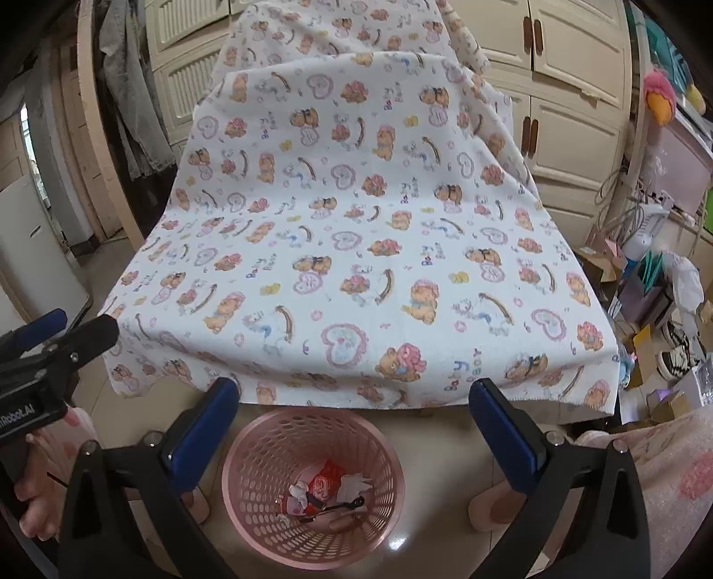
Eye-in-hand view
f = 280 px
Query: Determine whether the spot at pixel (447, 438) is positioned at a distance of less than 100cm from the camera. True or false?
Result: True.
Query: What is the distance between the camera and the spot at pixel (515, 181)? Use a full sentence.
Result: The picture puts the spot at pixel (515, 181) at a depth of 29.3cm.
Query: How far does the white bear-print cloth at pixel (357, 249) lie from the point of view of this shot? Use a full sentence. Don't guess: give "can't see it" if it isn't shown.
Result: From the look of it, the white bear-print cloth at pixel (357, 249) is 26.6cm from the camera.
